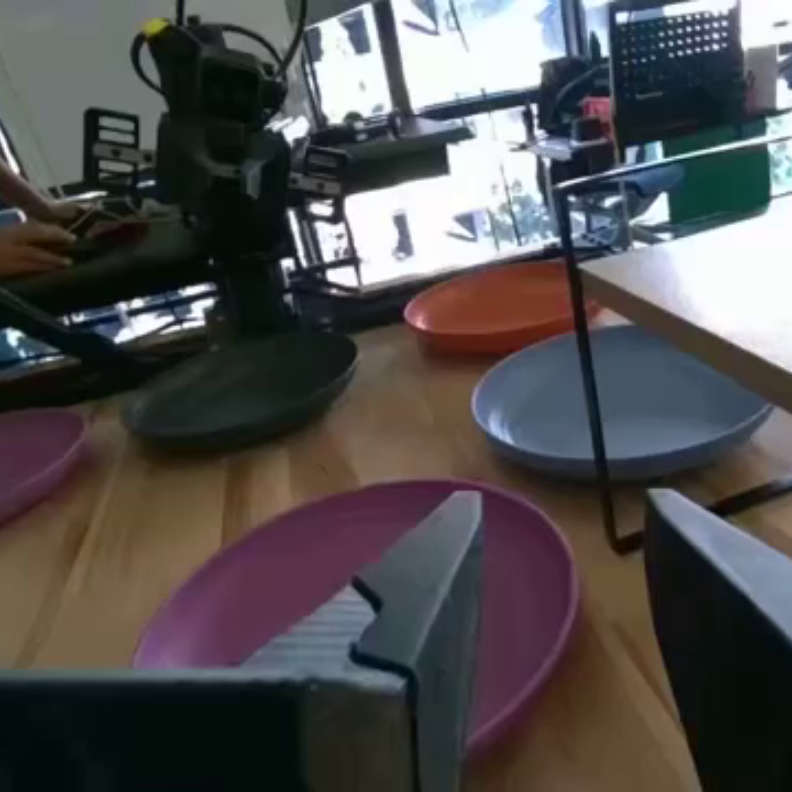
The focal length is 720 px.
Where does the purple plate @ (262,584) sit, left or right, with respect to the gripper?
Left
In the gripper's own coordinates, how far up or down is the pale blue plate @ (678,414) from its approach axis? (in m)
Down by 0.121 m
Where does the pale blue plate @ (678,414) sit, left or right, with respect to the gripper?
Right
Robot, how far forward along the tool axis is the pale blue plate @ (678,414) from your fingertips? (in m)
0.343 m
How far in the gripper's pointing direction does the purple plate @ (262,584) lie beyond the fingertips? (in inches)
8.4 in
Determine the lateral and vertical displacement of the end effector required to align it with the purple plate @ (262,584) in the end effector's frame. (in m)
Left by 0.134 m and down by 0.163 m
